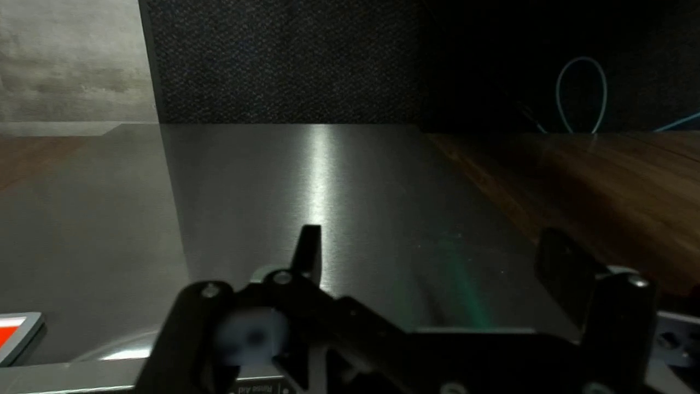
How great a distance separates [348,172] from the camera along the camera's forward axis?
0.589 metres

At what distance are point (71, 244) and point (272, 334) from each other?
0.358 metres

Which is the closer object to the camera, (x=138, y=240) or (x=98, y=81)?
(x=138, y=240)

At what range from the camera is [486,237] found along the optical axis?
0.413 meters

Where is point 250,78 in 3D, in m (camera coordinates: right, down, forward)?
(-0.231, -0.273, 0.913)

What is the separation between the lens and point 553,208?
51.3cm

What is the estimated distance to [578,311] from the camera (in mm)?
131

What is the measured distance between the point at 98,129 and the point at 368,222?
2.591 feet

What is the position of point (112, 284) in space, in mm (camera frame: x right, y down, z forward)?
(-192, 70, 323)

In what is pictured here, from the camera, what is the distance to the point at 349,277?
0.340 metres

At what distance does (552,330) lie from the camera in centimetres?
28.9

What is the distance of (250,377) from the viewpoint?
0.220 meters

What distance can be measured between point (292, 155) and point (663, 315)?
0.595m

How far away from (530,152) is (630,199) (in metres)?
0.238

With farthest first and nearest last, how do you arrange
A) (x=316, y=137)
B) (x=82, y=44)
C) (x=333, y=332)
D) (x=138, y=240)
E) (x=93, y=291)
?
(x=82, y=44) > (x=316, y=137) > (x=138, y=240) > (x=93, y=291) > (x=333, y=332)

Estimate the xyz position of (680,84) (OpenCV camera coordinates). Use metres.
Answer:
(0.771, -0.267, 0.941)

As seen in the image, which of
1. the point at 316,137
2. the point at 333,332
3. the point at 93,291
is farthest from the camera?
the point at 316,137

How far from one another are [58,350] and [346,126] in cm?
68.8

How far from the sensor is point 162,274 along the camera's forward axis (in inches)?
13.28

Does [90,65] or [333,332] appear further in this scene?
[90,65]

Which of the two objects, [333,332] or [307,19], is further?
[307,19]

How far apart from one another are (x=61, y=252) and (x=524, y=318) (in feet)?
1.318

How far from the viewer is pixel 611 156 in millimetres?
753
